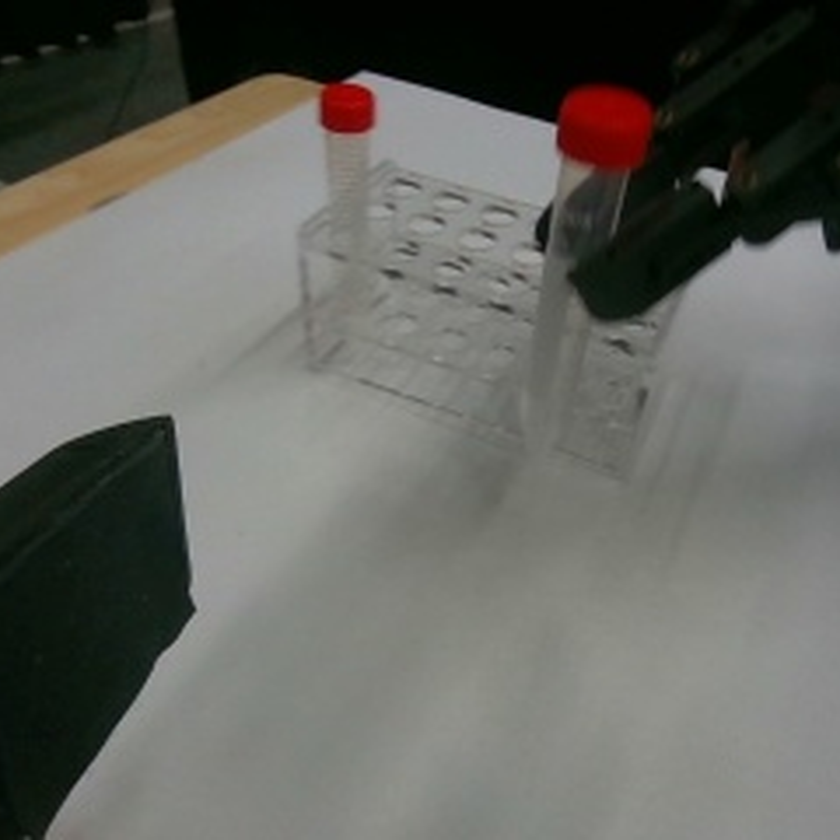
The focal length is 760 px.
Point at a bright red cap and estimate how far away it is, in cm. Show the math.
Position in the image: (603, 113)
Edge pixels: (558, 126), (649, 126)
Apparent size = 649 - 558 = 91 px
Actual size ≈ 2.0 cm
Depth = focal length * actual size / apparent size = 760 * 2.0 / 91 = 16.7 cm
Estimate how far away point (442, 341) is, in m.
0.314
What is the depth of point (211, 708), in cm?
23.6
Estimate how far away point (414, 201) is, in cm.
33.8
